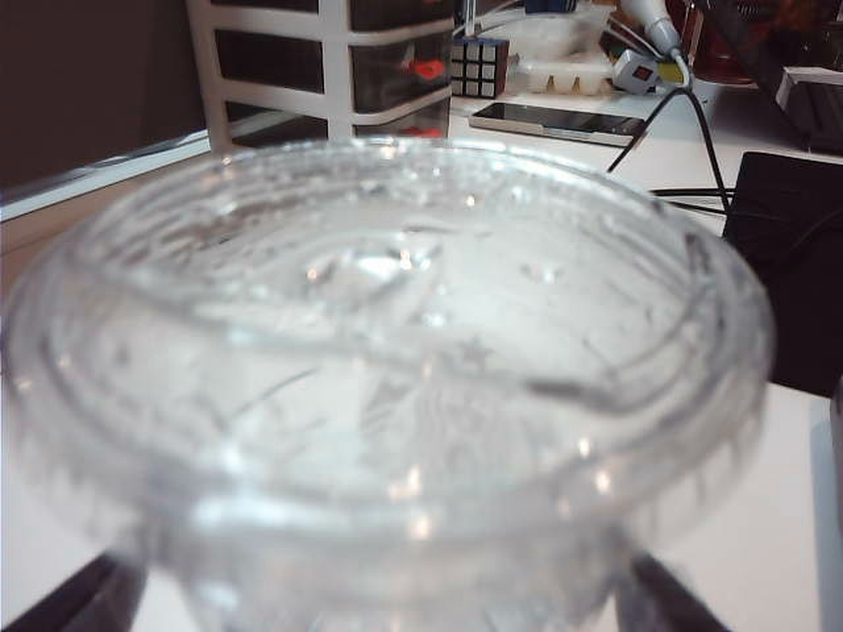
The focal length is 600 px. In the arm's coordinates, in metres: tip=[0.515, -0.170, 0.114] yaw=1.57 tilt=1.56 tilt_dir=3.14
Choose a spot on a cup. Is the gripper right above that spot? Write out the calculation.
Cup: pixel (397, 370)
Going straight down, the gripper lands: below the image
Gap right in the image ≈ -0.011 m
Gap up in the image ≈ 0.158 m
Image right, in the arm's axes = (cos(yaw), sin(yaw)) = (cos(1.57), sin(1.57)) = (0.001, 1.000)
Image up, in the arm's axes = (-sin(yaw), cos(yaw)) = (-1.000, 0.001)
Move = gap right · image right + gap up · image up = -0.011 · (0.001, 1.000) + 0.158 · (-1.000, 0.001) = (-0.158, -0.011) m
Target = tip + move = (0.515, -0.170) + (-0.158, -0.011) = (0.357, -0.181) m
Distance to move = √((-0.158)² + (-0.011)²) = 0.158 m
Lined up (within 0.02 m)? 0.158 ≥ 0.02, so no
